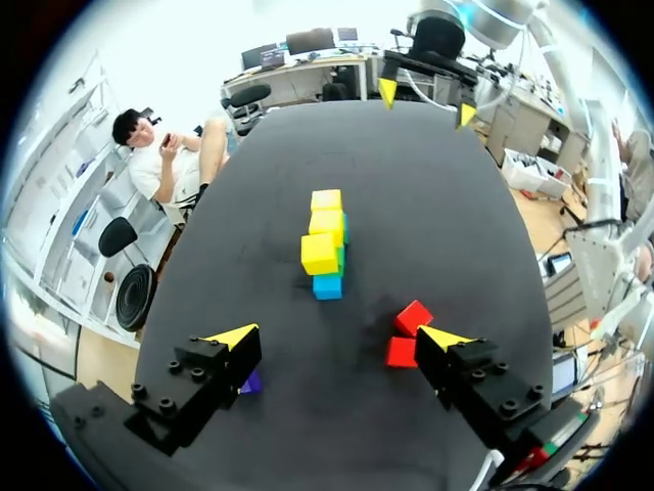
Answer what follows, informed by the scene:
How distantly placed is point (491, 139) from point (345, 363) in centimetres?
232.8

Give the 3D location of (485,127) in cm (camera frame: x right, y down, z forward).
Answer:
(186.6, -153.8, 188.1)

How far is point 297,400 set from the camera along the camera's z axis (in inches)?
7.98

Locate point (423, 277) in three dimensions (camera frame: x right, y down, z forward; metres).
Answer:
(0.115, 0.036, 0.268)

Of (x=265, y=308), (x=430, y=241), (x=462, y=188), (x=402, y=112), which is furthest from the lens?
(x=402, y=112)

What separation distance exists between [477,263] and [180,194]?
1.363 meters

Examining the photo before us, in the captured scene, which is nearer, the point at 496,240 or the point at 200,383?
the point at 200,383

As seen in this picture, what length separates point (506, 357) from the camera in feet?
0.619

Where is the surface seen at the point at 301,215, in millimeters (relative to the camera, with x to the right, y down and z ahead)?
(-57, -58, 349)

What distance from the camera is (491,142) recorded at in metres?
1.522

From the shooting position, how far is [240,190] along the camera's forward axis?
410 millimetres

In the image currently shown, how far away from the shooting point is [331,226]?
0.214 metres

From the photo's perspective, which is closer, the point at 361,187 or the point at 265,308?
the point at 265,308

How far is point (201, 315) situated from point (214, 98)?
8.743ft

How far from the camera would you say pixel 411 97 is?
6.542ft

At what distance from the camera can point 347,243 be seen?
1.015 ft

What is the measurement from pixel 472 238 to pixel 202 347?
13.81 inches

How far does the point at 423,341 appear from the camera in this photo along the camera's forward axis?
0.092m

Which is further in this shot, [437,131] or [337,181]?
[437,131]

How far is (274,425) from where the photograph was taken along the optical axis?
0.185m

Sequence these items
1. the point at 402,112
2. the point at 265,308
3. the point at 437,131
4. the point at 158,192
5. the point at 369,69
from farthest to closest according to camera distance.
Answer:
the point at 369,69, the point at 158,192, the point at 402,112, the point at 437,131, the point at 265,308

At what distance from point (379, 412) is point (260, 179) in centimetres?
45.9

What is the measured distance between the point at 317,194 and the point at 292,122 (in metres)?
0.479
